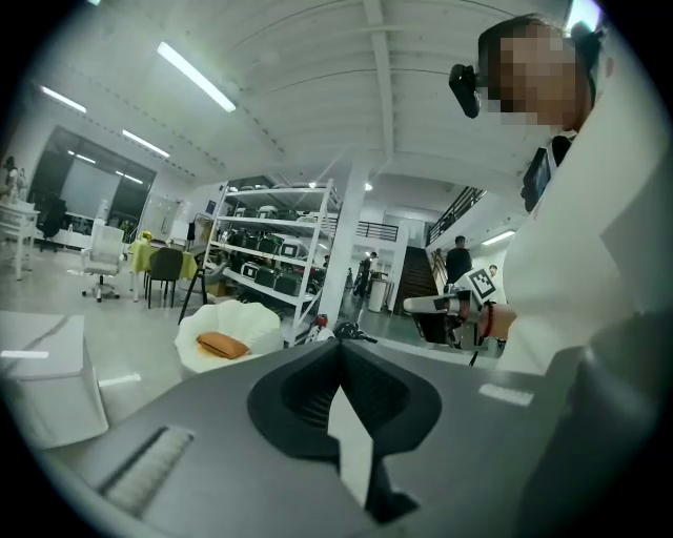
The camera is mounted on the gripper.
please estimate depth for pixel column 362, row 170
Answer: 2088 mm.
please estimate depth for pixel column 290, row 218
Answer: 1915 mm.
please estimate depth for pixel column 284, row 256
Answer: 1748 mm.
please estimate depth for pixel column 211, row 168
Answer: 2838 mm.
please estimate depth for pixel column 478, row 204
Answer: 2606 mm.
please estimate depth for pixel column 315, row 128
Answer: 1834 mm.
